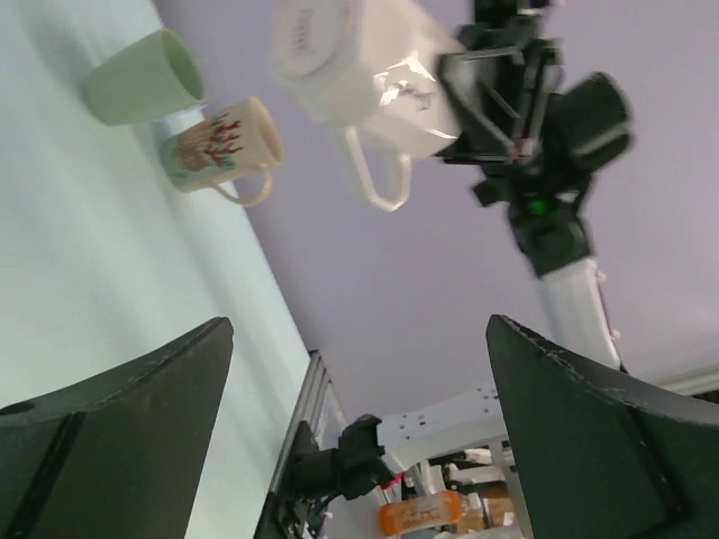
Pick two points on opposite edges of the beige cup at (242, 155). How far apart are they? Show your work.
Physical size ≈ 15.0 cm
Endpoints: (180, 188), (279, 137)
Apparent size = √((279 - 180)² + (188 - 137)²) = 111 px
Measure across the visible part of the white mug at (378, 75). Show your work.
Physical size ≈ 8.2 cm
Endpoints: (316, 120), (443, 29)
Apparent size = √((443 - 316)² + (120 - 29)²) = 156 px
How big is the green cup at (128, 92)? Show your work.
Physical size ≈ 12.1 cm
Endpoints: (91, 111), (192, 60)
Apparent size = √((192 - 91)² + (111 - 60)²) = 113 px
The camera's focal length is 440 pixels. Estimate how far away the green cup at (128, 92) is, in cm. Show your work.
Distance from the camera = focal length × physical size / apparent size = 440 × 12.1 / 113 = 47.1 cm
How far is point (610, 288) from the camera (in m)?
0.853
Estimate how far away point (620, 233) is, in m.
0.817
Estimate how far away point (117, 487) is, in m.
0.081
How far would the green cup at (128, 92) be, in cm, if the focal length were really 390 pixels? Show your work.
Distance from the camera = focal length × physical size / apparent size = 390 × 12.1 / 113 = 41.8 cm
